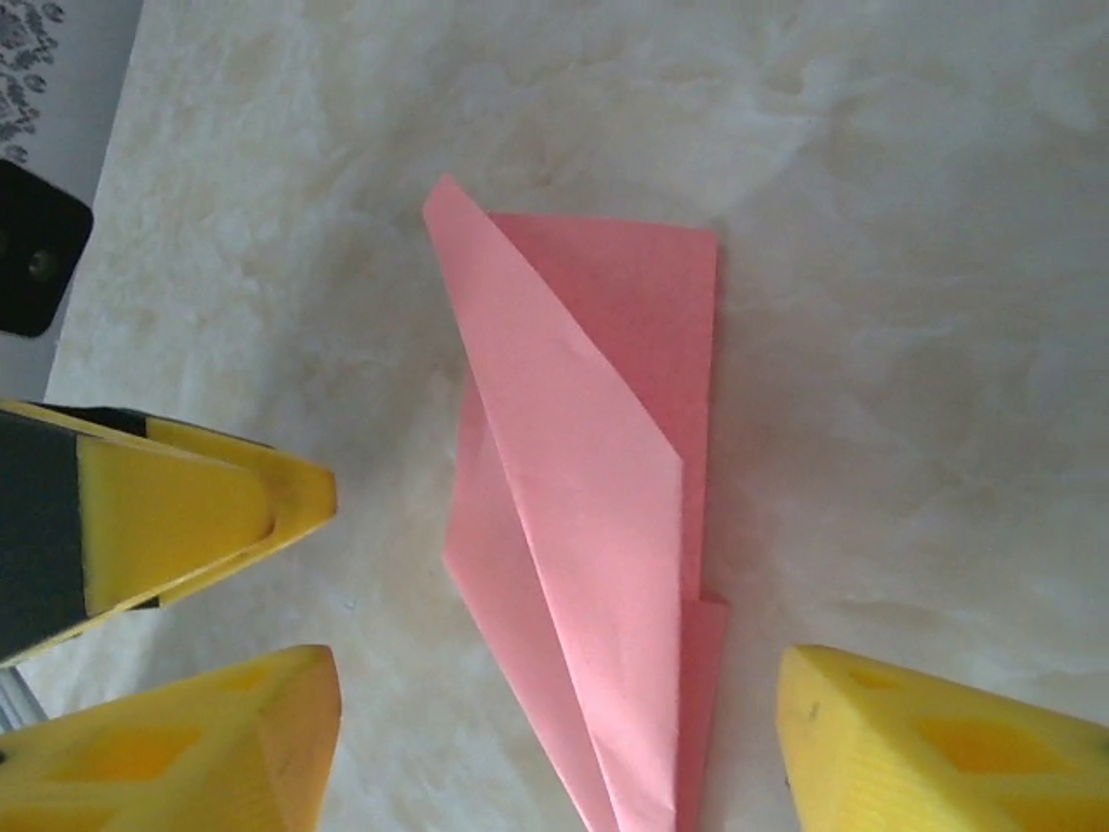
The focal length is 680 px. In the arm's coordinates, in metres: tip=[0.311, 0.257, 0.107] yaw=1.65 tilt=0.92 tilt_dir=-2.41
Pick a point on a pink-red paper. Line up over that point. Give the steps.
Pink-red paper: at (576, 536)
Spot straight below the gripper: (798, 637)
Error right in the picture ~ -0.042 m
Error up in the picture ~ 0.024 m
Picture right, in the arm's axes = (cos(yaw), sin(yaw)) = (cos(1.65), sin(1.65)) = (-0.079, 0.997)
Picture up, in the arm's axes = (-sin(yaw), cos(yaw)) = (-0.997, -0.079)
Move = error right * picture right + error up * picture up = -0.042 * (-0.079, 0.997) + 0.024 * (-0.997, -0.079) = (-0.021, -0.044) m
Goal = tip + move = (0.311, 0.257) + (-0.021, -0.044) = (0.290, 0.213) m
Length of the move = sqrt((-0.021)**2 + (-0.044)**2) = 0.049 m
Lined up before the move (within 0.02 m)? 0.049 >= 0.02, so no
